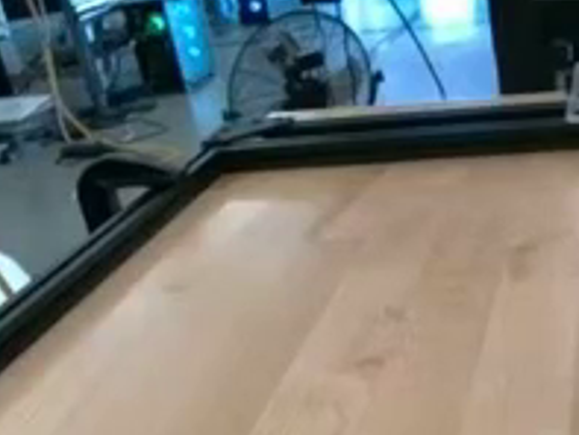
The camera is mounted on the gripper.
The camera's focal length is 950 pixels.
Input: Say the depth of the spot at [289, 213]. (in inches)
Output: ~28.3 in
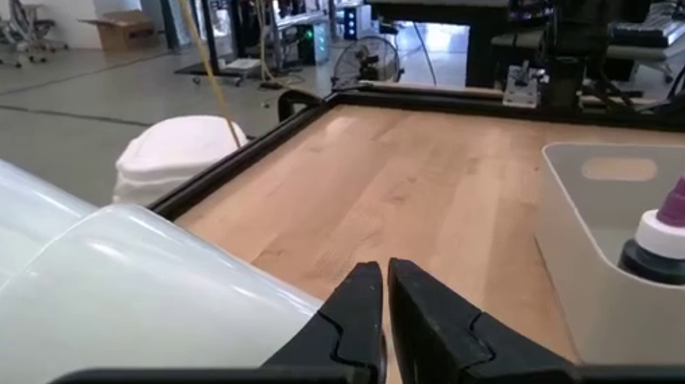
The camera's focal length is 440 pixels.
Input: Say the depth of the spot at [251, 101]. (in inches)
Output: ~138.6 in
